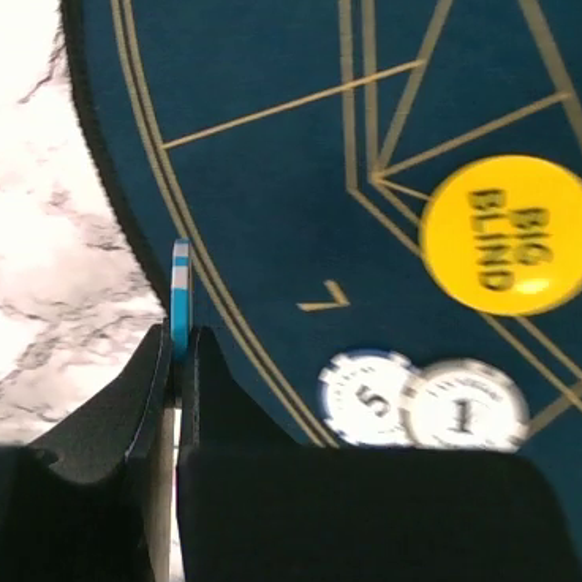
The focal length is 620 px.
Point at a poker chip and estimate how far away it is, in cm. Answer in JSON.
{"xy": [462, 404], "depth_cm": 20.9}
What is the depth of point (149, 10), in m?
0.217
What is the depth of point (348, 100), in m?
0.201
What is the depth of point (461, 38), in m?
0.184
